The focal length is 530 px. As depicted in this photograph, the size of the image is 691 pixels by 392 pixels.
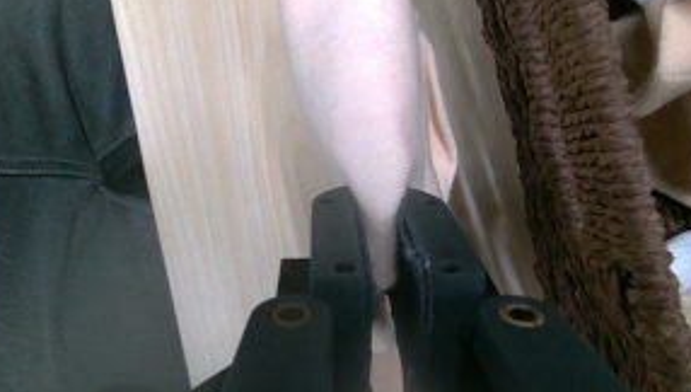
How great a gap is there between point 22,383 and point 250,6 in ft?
0.831

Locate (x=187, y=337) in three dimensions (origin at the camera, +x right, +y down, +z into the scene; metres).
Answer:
(-0.071, 0.063, 0.233)

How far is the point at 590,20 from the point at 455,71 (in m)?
0.114

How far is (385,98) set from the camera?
116 mm

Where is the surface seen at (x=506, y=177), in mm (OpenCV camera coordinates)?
(67, -8, 221)

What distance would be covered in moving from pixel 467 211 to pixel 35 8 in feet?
0.969

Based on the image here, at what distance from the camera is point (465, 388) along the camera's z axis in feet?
0.271

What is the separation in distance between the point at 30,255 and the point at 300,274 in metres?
0.287

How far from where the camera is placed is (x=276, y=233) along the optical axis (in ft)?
0.758

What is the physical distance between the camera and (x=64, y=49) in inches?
12.90

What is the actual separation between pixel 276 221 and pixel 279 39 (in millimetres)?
81

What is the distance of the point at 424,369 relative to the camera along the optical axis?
83 mm

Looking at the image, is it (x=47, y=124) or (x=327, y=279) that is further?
(x=47, y=124)

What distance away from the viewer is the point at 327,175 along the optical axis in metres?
0.230

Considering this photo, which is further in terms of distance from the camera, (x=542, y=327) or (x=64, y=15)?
(x=64, y=15)

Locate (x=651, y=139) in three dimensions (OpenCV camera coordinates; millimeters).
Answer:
(116, -21, 202)

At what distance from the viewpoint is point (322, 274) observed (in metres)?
0.082

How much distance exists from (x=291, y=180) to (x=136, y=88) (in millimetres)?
85

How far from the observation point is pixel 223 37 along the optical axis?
0.779 ft

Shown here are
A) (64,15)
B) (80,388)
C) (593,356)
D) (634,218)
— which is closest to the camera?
(593,356)

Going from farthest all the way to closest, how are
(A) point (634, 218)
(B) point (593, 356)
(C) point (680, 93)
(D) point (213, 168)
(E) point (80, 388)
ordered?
(E) point (80, 388) > (D) point (213, 168) > (C) point (680, 93) > (A) point (634, 218) > (B) point (593, 356)

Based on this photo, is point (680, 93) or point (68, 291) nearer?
point (680, 93)

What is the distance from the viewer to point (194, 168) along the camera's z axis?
0.236m
